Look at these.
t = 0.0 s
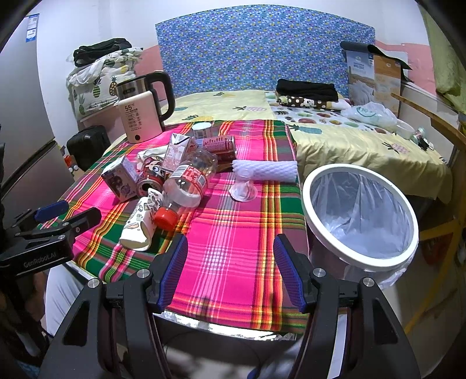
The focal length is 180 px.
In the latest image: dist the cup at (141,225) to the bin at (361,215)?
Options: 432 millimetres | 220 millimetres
432 millimetres
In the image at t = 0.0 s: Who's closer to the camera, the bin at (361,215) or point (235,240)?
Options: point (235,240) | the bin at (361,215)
point (235,240)
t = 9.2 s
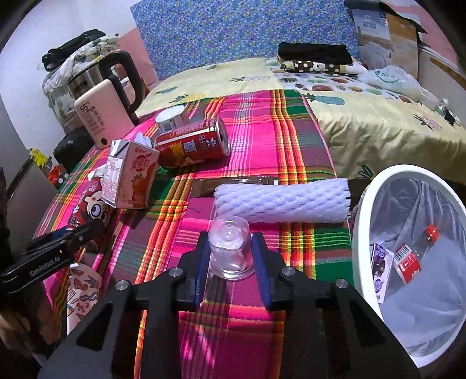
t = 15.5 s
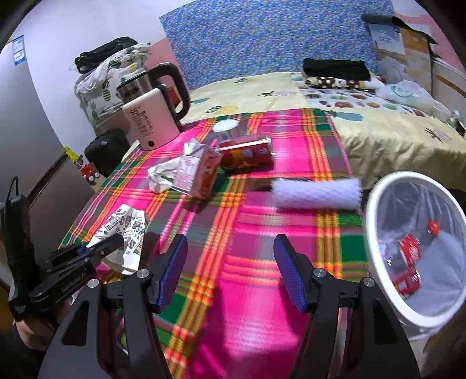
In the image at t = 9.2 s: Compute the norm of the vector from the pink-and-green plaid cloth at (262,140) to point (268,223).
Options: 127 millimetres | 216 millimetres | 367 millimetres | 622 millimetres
127 millimetres
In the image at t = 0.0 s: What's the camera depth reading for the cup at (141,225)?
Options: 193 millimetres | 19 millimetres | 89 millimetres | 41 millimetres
193 millimetres
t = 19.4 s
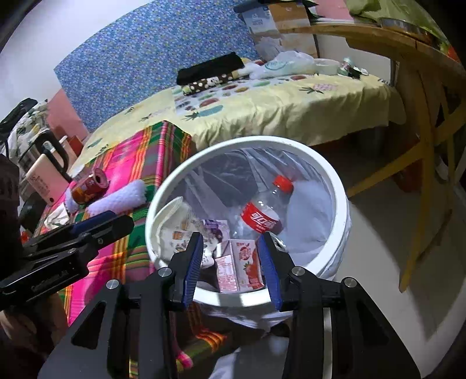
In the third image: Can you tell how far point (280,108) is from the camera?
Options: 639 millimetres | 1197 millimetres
639 millimetres
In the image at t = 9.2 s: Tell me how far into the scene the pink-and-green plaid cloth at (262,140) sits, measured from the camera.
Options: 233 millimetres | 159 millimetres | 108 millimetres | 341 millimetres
233 millimetres
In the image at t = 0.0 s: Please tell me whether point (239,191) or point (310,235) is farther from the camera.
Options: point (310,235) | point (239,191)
point (239,191)
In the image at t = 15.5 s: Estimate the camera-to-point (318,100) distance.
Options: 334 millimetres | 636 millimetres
636 millimetres
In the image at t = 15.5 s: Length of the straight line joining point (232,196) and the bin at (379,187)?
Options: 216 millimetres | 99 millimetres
216 millimetres
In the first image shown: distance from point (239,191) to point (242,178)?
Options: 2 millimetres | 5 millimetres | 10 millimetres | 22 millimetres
22 millimetres
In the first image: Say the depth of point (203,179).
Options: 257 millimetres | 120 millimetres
257 millimetres
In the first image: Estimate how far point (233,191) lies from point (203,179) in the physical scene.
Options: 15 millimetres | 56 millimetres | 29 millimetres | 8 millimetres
56 millimetres
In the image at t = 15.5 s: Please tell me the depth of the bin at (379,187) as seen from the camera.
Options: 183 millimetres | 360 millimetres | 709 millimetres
183 millimetres
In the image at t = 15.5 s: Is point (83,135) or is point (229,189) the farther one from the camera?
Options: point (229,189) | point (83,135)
point (83,135)
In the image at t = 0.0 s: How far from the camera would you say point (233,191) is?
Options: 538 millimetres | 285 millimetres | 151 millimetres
285 millimetres
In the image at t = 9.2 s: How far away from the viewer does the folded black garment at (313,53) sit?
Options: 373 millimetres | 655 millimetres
655 millimetres
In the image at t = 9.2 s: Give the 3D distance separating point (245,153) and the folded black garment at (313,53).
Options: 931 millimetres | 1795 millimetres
931 millimetres
